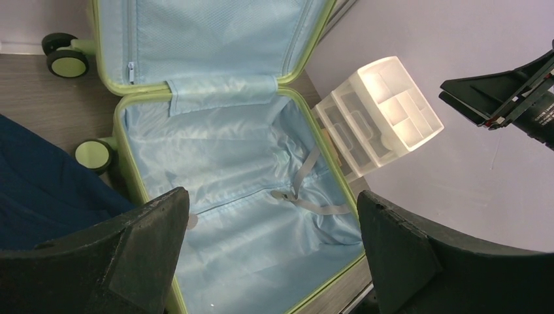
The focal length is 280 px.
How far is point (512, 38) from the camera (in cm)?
61.0
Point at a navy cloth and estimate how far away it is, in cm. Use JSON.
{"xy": [58, 199], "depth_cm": 34.0}
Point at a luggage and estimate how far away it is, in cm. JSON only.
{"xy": [218, 134], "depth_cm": 64.6}
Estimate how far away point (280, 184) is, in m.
0.679
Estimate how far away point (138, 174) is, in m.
0.401
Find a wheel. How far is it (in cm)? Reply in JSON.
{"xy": [66, 61], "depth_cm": 44.2}
